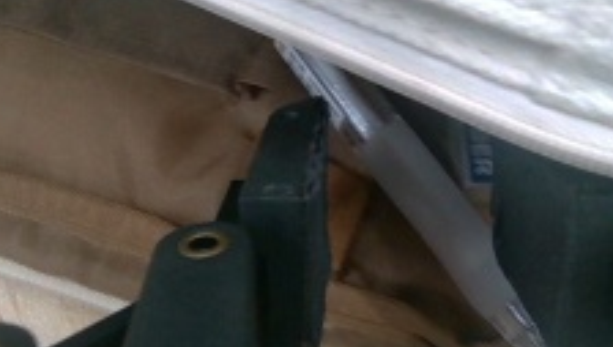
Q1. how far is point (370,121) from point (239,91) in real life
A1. 4.4 cm

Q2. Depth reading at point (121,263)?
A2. 12.9 cm

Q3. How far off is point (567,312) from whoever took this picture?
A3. 7.2 cm

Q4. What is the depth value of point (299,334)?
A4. 7.7 cm

